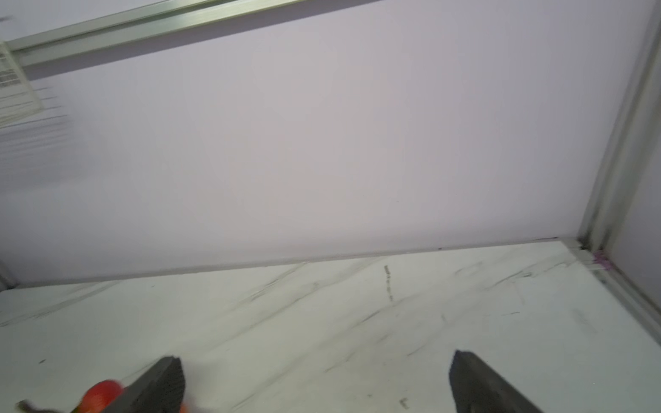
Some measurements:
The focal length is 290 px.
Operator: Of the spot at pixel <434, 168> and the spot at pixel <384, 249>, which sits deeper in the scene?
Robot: The spot at pixel <384, 249>
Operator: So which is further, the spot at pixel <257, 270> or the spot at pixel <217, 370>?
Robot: The spot at pixel <257, 270>
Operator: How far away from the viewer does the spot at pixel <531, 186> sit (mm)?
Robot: About 465 mm
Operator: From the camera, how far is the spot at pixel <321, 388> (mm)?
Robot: About 344 mm
